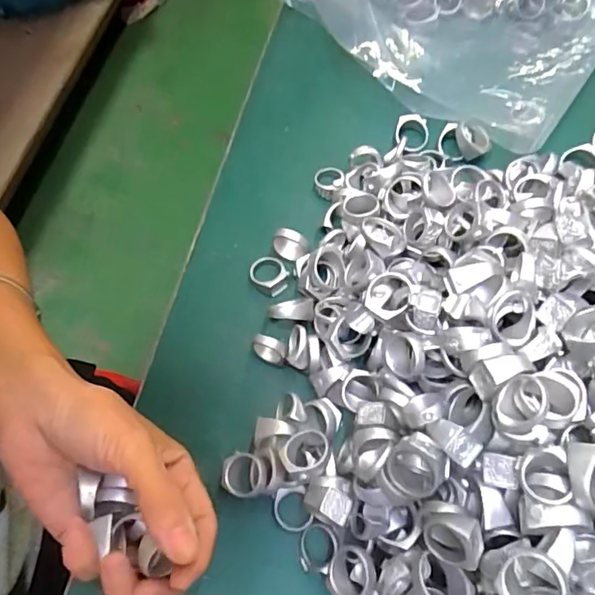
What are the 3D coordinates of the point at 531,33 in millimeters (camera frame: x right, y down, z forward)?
(176, -199, 404)

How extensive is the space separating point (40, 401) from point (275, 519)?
5.41 inches

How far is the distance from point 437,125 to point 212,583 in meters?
0.317

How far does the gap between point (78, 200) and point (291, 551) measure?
43.24 inches

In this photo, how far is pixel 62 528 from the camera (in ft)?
0.825

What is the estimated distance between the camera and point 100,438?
0.230 m

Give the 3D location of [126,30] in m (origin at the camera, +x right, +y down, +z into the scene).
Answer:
(-0.476, -0.745, 1.437)

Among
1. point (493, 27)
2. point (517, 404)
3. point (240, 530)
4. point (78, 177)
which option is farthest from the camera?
point (78, 177)

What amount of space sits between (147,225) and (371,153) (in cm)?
90.4

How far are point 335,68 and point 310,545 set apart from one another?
320mm

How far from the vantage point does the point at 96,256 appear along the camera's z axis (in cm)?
113.7

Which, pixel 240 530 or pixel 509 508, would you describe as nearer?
pixel 509 508

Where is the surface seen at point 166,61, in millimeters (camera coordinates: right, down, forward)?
(-347, -626, 1373)

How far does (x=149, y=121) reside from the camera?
1294mm

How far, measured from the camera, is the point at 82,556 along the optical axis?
0.225 meters

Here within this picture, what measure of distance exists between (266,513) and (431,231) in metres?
0.179

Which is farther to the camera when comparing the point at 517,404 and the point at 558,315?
the point at 558,315

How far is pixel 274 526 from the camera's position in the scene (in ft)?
0.958

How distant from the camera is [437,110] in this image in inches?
14.47

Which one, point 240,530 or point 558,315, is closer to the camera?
point 558,315

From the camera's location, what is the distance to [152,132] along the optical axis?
1.274 metres

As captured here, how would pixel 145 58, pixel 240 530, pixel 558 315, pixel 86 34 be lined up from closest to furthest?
pixel 558 315, pixel 240 530, pixel 86 34, pixel 145 58

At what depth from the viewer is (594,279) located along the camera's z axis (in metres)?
0.261
